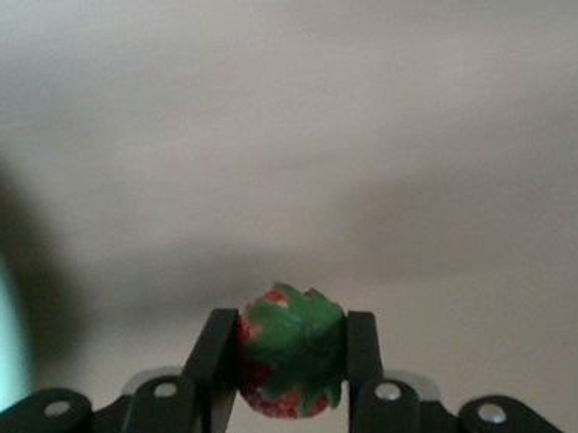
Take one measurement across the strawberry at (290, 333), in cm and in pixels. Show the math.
Physical span ≈ 3.2 cm
Edge pixels: (290, 285), (290, 418)
Apparent span = 418 − 285 = 133 px
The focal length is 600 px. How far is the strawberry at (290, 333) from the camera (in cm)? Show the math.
Distance from the camera = focal length × physical span / apparent span = 600 × 3.2 / 133 = 14.4 cm
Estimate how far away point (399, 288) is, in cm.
22.4
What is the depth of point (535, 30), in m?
0.197
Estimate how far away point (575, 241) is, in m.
0.219
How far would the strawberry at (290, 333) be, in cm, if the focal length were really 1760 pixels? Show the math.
Distance from the camera = focal length × physical span / apparent span = 1760 × 3.2 / 133 = 42.3 cm
